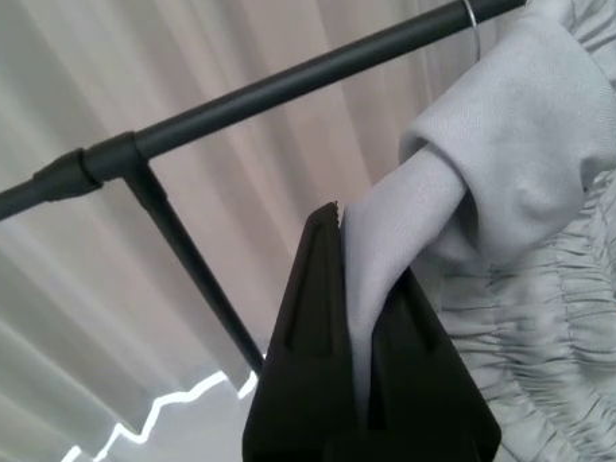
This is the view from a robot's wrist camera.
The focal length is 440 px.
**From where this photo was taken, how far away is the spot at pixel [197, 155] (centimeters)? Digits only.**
110.0

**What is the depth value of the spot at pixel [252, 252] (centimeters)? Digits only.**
131.7

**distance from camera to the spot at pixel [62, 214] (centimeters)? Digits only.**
107.1

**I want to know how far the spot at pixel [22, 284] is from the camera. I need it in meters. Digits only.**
1.172

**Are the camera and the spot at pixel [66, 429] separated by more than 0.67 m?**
yes

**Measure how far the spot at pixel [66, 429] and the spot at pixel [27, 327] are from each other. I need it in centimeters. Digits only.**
43.9

